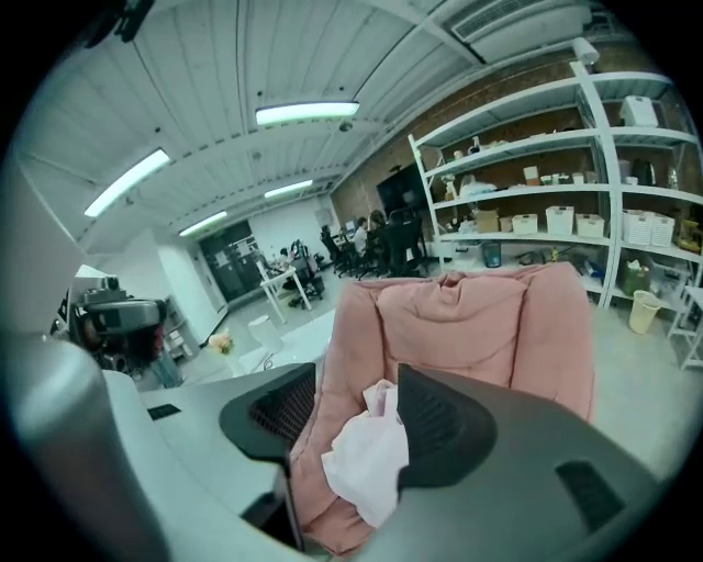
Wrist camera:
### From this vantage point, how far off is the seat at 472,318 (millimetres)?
about 330 millimetres

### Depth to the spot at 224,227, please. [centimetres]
about 477.2 centimetres

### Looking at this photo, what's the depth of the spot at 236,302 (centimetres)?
about 533.6 centimetres

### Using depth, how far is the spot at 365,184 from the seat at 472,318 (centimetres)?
about 486.4 centimetres

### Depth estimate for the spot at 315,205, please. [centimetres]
about 607.0 centimetres

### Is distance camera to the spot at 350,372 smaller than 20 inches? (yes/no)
yes

